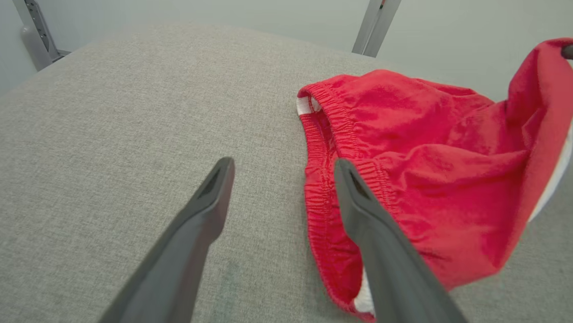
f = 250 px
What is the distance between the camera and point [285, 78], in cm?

Its depth is about 29.7 centimetres.

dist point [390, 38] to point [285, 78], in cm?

The distance is about 54.7 centimetres.

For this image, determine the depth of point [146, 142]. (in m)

0.199 metres from the camera.

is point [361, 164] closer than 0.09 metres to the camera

no

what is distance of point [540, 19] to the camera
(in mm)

About 607 millimetres from the camera.

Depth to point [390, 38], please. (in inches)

27.1 inches or so.

